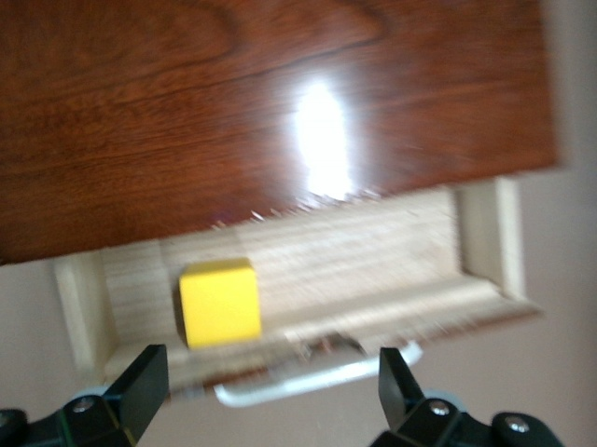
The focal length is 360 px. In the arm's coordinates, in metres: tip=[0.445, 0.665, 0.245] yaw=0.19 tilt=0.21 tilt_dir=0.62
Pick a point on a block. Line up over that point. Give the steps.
Block: at (219, 303)
Where the gripper would land: (260, 306)
Gap right in the picture ≈ -0.028 m
Gap up in the picture ≈ 0.004 m
Picture right, in the arm's axes = (cos(yaw), sin(yaw)) = (cos(0.19), sin(0.19)) = (0.982, 0.189)
Picture up, in the arm's axes = (-sin(yaw), cos(yaw)) = (-0.189, 0.982)
Move = gap right · picture right + gap up · picture up = -0.028 · (0.982, 0.189) + 0.004 · (-0.189, 0.982) = (-0.028, -0.001) m
Goal = tip + move = (0.445, 0.665) + (-0.028, -0.001) = (0.417, 0.664) m
Length of the move = √((-0.028)² + (-0.001)²) = 0.028 m
Lined up already (within 0.02 m)? 0.028 ≥ 0.02, so no
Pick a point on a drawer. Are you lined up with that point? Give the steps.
Drawer: at (373, 252)
Where the gripper would land: (260, 306)
Gap right in the picture ≈ 0.101 m
Gap up in the picture ≈ 0.031 m
Picture right, in the arm's axes = (cos(yaw), sin(yaw)) = (cos(0.19), sin(0.19)) = (0.982, 0.189)
Picture up, in the arm's axes = (-sin(yaw), cos(yaw)) = (-0.189, 0.982)
Move = gap right · picture right + gap up · picture up = 0.101 · (0.982, 0.189) + 0.031 · (-0.189, 0.982) = (0.093, 0.050) m
Goal = tip + move = (0.445, 0.665) + (0.093, 0.050) = (0.538, 0.715) m
Length of the move = √(0.093² + 0.050²) = 0.106 m
Lined up (within 0.02 m)? 0.106 ≥ 0.02, so no
